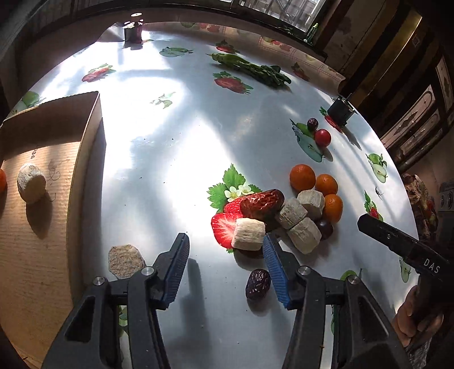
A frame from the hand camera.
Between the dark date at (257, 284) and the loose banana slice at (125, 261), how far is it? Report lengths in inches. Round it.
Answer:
4 in
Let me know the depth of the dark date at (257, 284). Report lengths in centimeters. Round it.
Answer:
12 cm
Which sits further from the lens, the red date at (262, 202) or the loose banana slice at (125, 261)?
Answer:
The red date
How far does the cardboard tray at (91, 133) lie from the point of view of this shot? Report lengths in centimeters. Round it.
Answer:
13 cm
